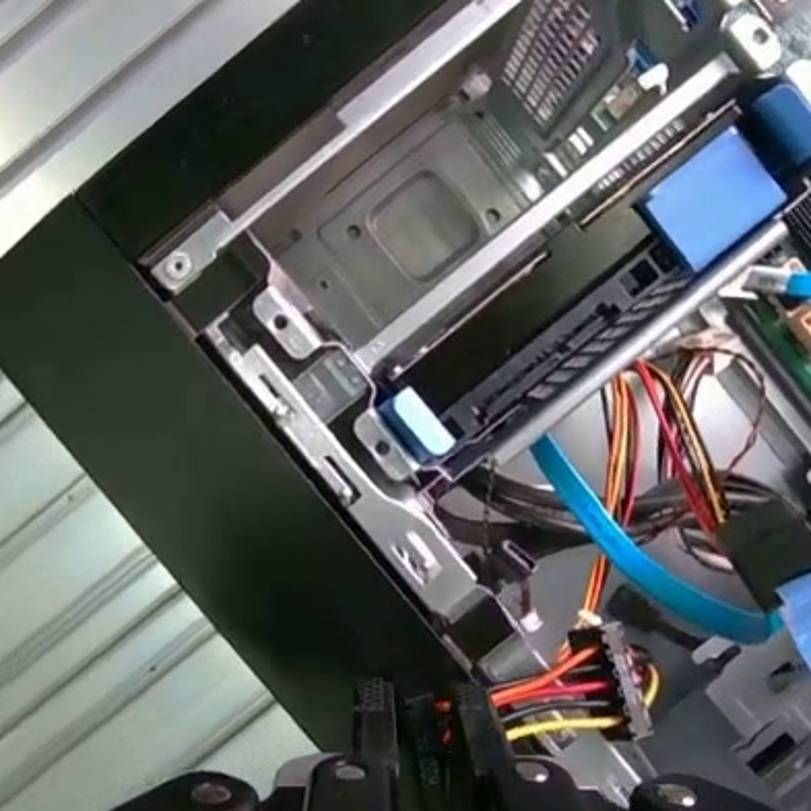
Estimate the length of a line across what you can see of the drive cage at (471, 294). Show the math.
True size ~ 13.8 cm
Opposite edges: (292, 447), (775, 39)
Apparent size = sqrt((775 - 292)**2 + (447 - 39)**2) = 632 px
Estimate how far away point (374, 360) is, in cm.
18.6
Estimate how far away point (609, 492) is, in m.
0.266
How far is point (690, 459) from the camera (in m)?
0.269
